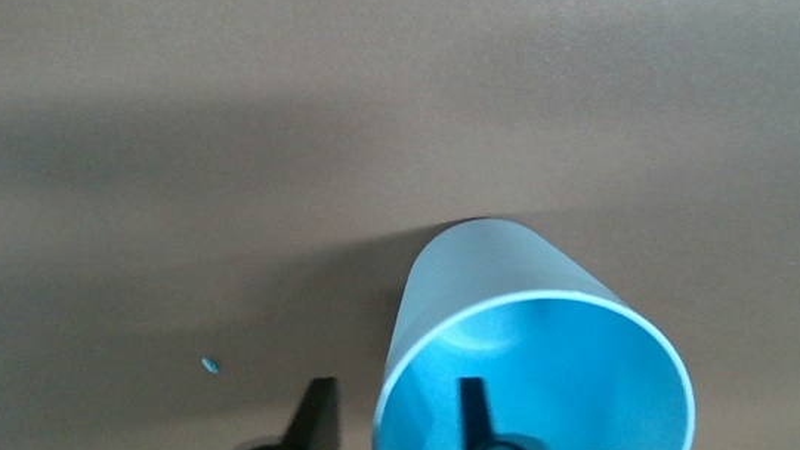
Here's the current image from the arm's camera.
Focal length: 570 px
the blue cup at (584, 379) left/right from fingers = 57 millimetres right
remaining stroke from fingertips to the blue cup at (584, 379) = 11 millimetres
